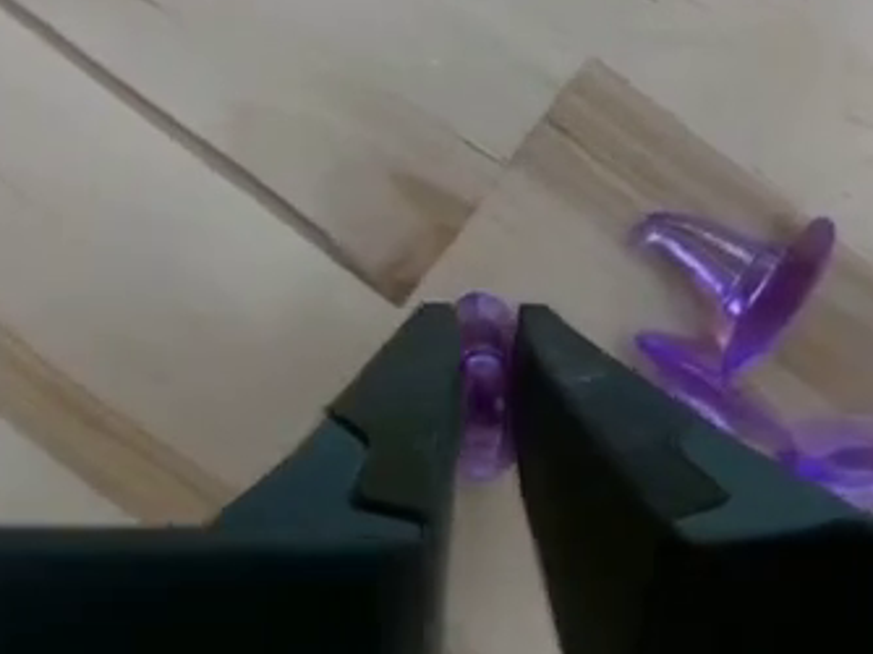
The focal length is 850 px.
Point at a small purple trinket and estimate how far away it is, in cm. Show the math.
Location: (484, 419)
Edge pixels: (487, 294), (487, 477)
Apparent size = 477 - 294 = 183 px
Actual size ≈ 2.4 cm
Depth = focal length * actual size / apparent size = 850 * 2.4 / 183 = 11.1 cm
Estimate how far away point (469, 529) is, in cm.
11.4
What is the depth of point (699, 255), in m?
0.117
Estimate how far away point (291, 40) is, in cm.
11.9
